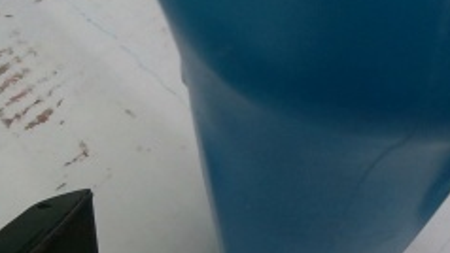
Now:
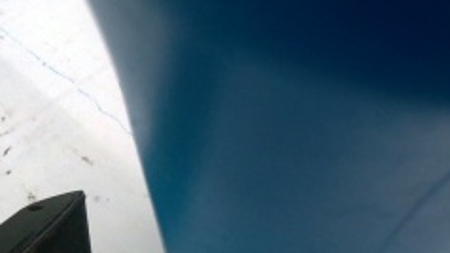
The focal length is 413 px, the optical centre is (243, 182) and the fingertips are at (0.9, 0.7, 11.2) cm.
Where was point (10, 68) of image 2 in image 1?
[58, 24]
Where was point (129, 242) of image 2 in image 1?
[168, 188]
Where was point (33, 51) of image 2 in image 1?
[78, 8]
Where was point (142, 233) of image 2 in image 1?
[182, 180]
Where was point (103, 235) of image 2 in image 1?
[144, 181]
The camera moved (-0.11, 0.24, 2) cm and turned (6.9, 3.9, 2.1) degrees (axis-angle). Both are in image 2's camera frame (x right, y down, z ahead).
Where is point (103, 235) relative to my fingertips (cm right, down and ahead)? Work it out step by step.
Same point in image 1: (144, 181)
Lens distortion: small, but the shift is too small to rely on once the turn is undone
Depth ≈ 17.7 cm
Right of the camera = (x - centre x) · depth / focal length = (103 - 243) · 17.7 / 413 = -6.0 cm
Down from the camera = (y - centre y) · depth / focal length = (235 - 182) · 17.7 / 413 = 2.3 cm
From the fingertips = (right, down, depth) - fingertips = (-6.0, 2.3, 17.7) - (0.9, 0.7, 11.2) = (-6.9, 1.6, 6.5) cm
Between the fingers? no
